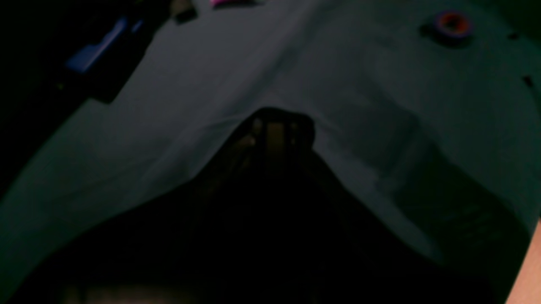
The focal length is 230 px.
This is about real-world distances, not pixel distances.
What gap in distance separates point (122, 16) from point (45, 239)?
0.303 metres

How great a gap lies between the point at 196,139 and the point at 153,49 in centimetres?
16.2

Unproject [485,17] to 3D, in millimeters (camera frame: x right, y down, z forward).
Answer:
(302, -197, 322)

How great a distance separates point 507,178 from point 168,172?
0.387 m

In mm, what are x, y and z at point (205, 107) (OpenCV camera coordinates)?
(-89, -59, 293)

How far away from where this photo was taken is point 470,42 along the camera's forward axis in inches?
12.21

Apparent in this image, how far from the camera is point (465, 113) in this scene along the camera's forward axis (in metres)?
0.279

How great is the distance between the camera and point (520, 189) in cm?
24.8

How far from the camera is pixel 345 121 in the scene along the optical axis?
0.924 feet

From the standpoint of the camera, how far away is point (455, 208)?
0.246 m

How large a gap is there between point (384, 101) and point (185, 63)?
270mm

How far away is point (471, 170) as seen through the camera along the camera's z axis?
0.845 feet

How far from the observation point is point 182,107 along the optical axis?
0.971ft

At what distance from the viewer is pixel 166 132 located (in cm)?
28.7

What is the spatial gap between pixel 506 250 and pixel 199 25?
463mm

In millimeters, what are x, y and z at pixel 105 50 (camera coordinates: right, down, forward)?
(-229, -141, 307)

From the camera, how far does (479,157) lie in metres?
0.261

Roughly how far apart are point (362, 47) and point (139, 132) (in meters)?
0.314
